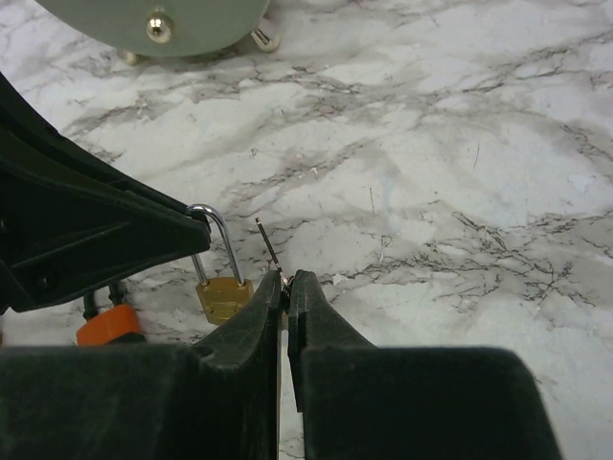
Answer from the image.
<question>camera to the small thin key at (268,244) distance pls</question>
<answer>approximately 28.6 cm</answer>
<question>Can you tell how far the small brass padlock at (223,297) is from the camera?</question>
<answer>approximately 22.9 cm</answer>
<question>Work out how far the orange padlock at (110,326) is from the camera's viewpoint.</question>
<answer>approximately 26.8 cm</answer>
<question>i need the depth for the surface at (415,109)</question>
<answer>approximately 30.2 cm</answer>
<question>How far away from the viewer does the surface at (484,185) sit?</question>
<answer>approximately 26.7 cm</answer>
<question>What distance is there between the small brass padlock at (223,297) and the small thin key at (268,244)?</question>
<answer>approximately 6.8 cm</answer>
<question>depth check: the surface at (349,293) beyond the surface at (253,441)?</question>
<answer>yes</answer>
